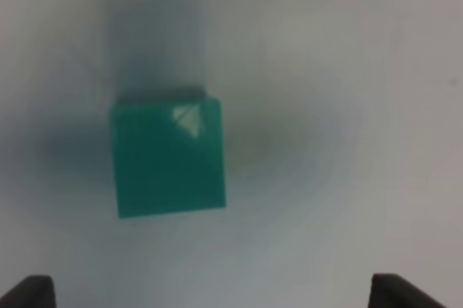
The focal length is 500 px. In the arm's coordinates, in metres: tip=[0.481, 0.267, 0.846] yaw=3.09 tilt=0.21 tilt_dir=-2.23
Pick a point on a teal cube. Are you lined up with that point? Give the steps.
Teal cube: pixel (168, 156)
Going straight down, the gripper lands at: (194, 218)
Offset right in the picture ≈ -0.009 m
Offset up in the picture ≈ 0.024 m
Picture right, in the arm's axes = (cos(yaw), sin(yaw)) = (cos(3.09), sin(3.09)) = (-0.999, 0.052)
Picture up, in the arm's axes = (-sin(yaw), cos(yaw)) = (-0.052, -0.999)
Move = offset right * picture right + offset up * picture up = -0.009 * (-0.999, 0.052) + 0.024 * (-0.052, -0.999) = (0.008, -0.024) m
Goal = tip + move = (0.481, 0.267) + (0.008, -0.024) = (0.489, 0.243) m
Distance to move = sqrt(0.008^2 + (-0.024)^2) = 0.025 m
Lined up (within 0.02 m)? 0.025 >= 0.02, so no
